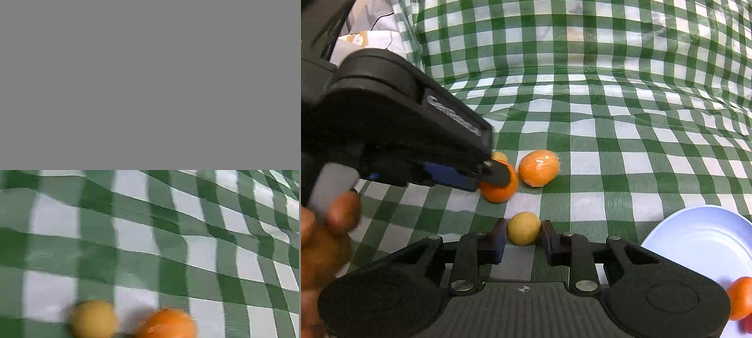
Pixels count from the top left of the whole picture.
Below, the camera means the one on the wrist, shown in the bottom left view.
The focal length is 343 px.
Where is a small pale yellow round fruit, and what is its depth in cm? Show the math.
Position in the image: (94, 321)
Edges: (70, 326), (116, 316)
Size in the image = sqrt((116 - 70)^2 + (326 - 316)^2) = 47 px
Physical size ≈ 2.8 cm
Distance from the camera = focal length * physical size / size in the image = 343 * 2.8 / 47 = 20.4 cm
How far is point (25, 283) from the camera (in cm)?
19.8
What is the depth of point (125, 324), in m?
0.221
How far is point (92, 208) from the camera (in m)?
0.247
